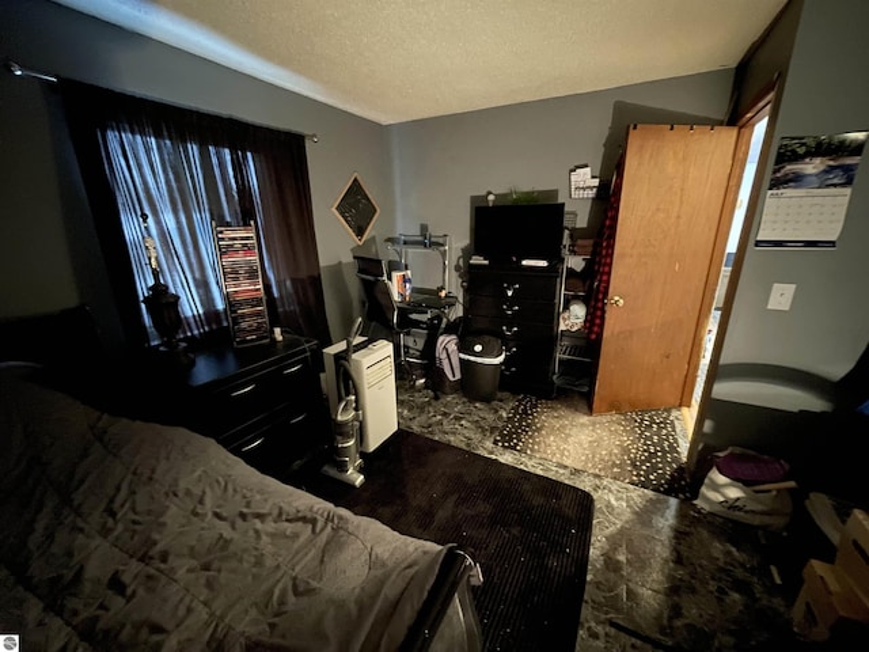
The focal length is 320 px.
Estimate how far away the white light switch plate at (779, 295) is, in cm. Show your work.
Edge pixels: (785, 283), (778, 311)
Actual span ≈ 13.4 cm
Span in pixels = √((785 − 778)² + (311 − 283)²) = 29 px
Depth = focal length × actual span ÷ span in pixels = 320 × 13.4 ÷ 29 = 147.9 cm
